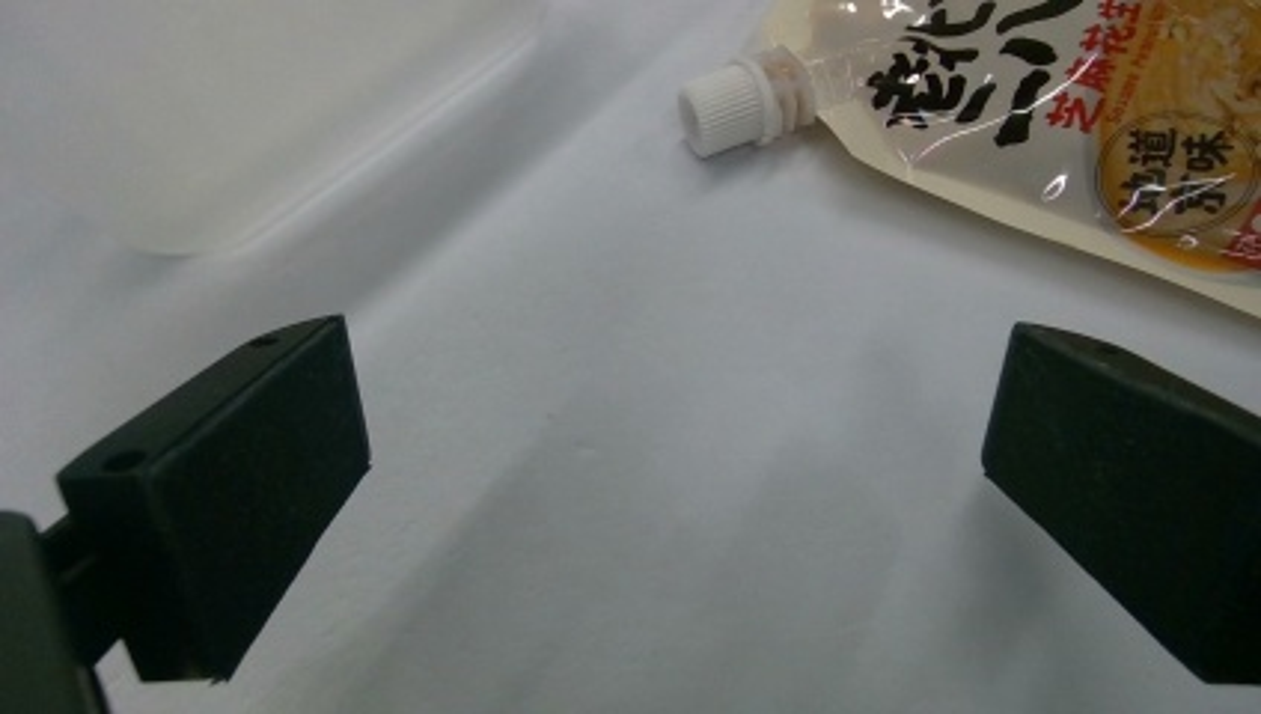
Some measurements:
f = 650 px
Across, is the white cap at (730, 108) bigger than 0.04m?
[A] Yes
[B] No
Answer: B
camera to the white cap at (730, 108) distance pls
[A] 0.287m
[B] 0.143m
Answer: B
